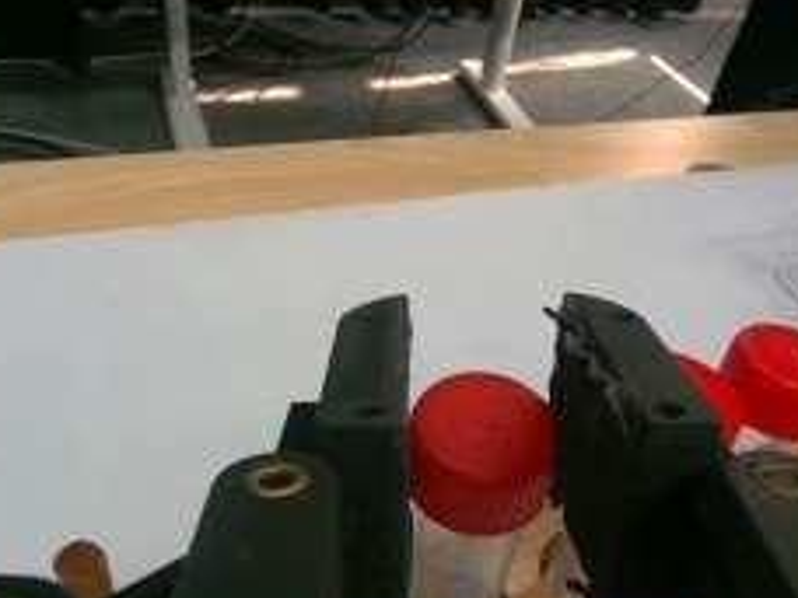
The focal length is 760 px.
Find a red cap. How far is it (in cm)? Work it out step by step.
Pixel: (481, 435)
Opposite edges: (483, 375), (483, 533)
Span in the image = 533 - 375 = 158 px
True span ≈ 2.0 cm
Depth = focal length * true span / span in the image = 760 * 2.0 / 158 = 9.6 cm
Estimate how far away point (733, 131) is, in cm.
55.5
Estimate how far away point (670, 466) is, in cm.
7.4
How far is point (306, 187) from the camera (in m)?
0.424
